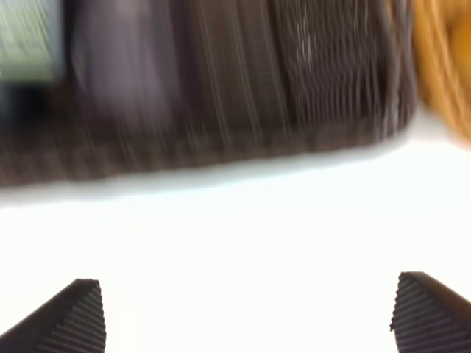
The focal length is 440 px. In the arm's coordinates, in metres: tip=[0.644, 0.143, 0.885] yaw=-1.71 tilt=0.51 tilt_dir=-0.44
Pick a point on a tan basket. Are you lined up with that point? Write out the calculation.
Tan basket: at (442, 90)
Where the gripper would land: (202, 247)
Gap right in the picture ≈ 0.124 m
Gap up in the picture ≈ 0.087 m
Picture right, in the arm's axes = (cos(yaw), sin(yaw)) = (cos(-1.71), sin(-1.71)) = (-0.139, -0.990)
Picture up, in the arm's axes = (-sin(yaw), cos(yaw)) = (0.990, -0.139)
Move = gap right · picture right + gap up · picture up = 0.124 · (-0.139, -0.990) + 0.087 · (0.990, -0.139) = (0.069, -0.135) m
Target = tip + move = (0.644, 0.143) + (0.069, -0.135) = (0.713, 0.008) m
Length of the move = √(0.069² + (-0.135)²) = 0.152 m
Lined up (within 0.02 m)? 0.152 ≥ 0.02, so no
